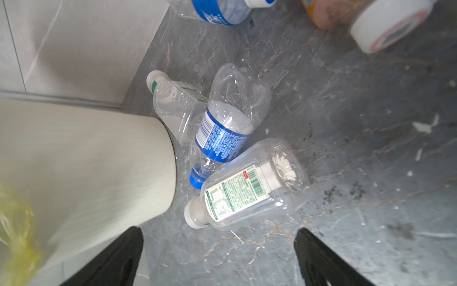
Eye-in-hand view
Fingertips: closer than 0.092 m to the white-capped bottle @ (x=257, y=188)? yep
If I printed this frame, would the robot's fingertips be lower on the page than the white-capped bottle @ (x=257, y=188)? yep
